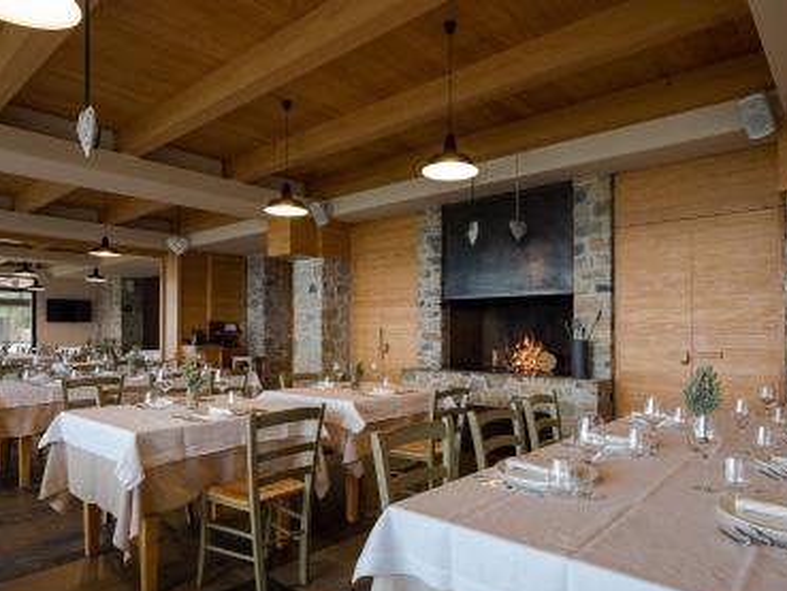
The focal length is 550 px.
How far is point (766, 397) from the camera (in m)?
2.79
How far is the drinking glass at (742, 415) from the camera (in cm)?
270.9
